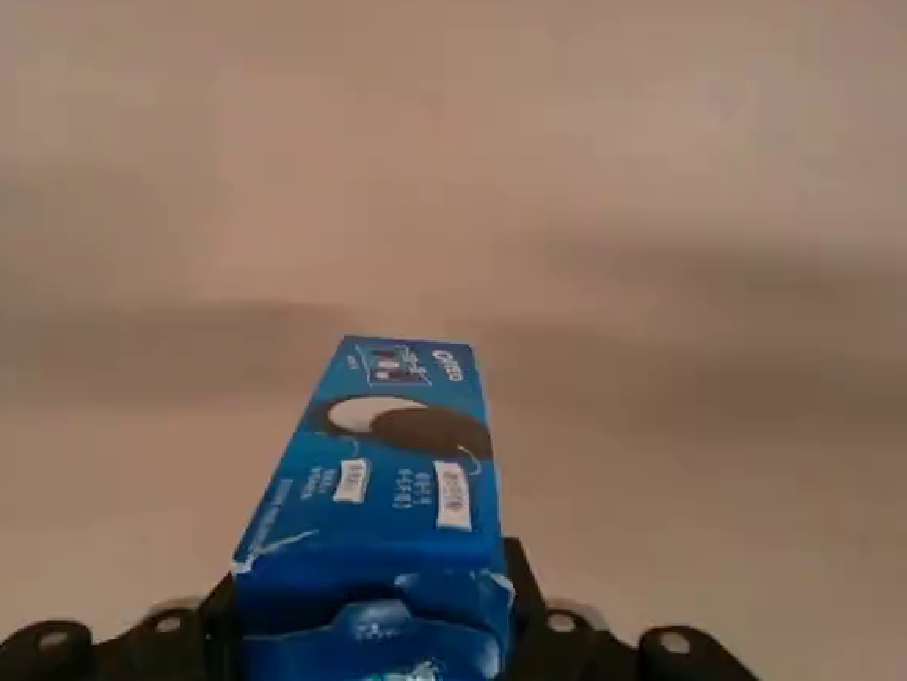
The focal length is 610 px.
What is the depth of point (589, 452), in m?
0.459
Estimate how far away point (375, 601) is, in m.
0.110
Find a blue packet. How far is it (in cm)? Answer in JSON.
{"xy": [375, 590], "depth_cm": 11.0}
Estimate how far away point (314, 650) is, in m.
0.111
